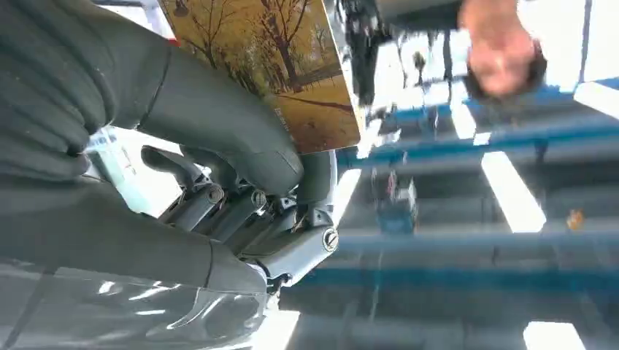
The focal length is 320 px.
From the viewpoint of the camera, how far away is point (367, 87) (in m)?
2.046

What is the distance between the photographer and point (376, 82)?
2.045m
